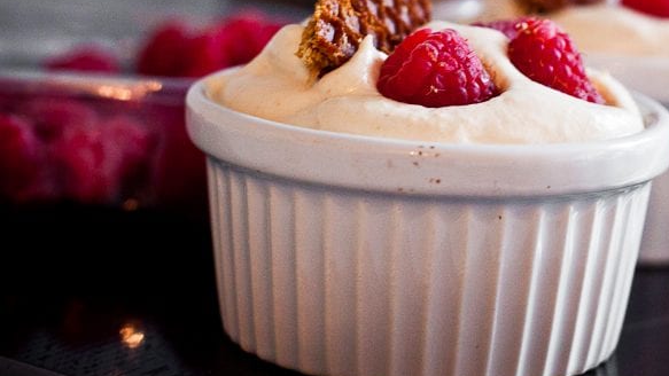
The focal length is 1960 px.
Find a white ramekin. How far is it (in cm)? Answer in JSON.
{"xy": [425, 250], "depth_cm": 36.0}
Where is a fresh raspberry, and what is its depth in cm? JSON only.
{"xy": [435, 71], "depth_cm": 36.6}
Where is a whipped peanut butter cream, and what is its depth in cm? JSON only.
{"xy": [413, 122], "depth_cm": 36.0}
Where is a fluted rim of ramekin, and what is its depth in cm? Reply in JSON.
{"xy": [430, 156], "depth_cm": 35.2}
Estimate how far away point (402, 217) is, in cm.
35.8
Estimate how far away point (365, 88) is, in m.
0.372
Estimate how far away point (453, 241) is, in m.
0.360
